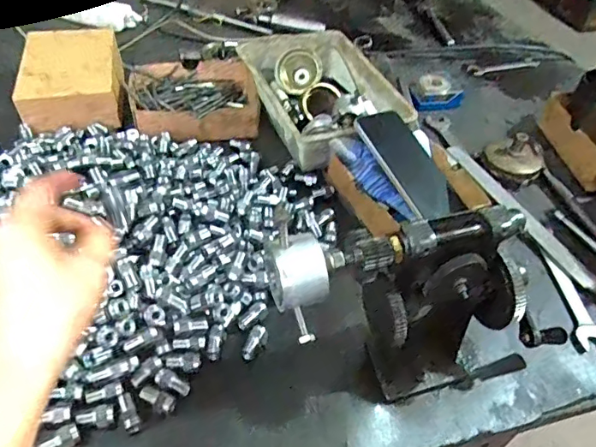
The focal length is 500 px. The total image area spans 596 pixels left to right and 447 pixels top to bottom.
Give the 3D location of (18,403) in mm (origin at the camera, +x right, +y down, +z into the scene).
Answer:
(-138, 89, 246)

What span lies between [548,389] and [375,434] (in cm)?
17.7

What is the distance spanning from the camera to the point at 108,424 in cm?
39.4

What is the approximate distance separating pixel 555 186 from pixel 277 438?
492mm

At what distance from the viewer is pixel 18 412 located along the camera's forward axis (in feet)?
0.802

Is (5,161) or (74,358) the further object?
(5,161)

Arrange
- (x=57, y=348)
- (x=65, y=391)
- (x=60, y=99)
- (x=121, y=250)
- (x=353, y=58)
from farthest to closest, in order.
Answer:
(x=353, y=58), (x=60, y=99), (x=121, y=250), (x=65, y=391), (x=57, y=348)

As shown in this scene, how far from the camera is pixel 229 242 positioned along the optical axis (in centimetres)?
48.6

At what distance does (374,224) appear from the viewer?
554mm

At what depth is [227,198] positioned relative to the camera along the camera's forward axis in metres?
0.535

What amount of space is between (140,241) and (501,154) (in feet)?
1.575

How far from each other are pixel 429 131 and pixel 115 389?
54.7 centimetres

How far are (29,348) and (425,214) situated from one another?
41.0cm

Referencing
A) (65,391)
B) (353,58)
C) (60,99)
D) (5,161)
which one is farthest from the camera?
(353,58)

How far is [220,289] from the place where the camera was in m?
0.470

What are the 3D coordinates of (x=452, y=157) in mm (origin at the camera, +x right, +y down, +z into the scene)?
(208, -88, 669)

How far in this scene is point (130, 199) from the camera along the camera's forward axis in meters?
0.463

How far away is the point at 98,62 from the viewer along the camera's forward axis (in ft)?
2.132

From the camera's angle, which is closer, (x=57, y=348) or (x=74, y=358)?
(x=57, y=348)

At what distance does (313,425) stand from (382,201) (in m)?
0.278

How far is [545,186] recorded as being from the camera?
658mm

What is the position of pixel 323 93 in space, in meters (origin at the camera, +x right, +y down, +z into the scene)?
(0.035, -0.180, 0.690)

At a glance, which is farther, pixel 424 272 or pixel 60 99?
pixel 60 99
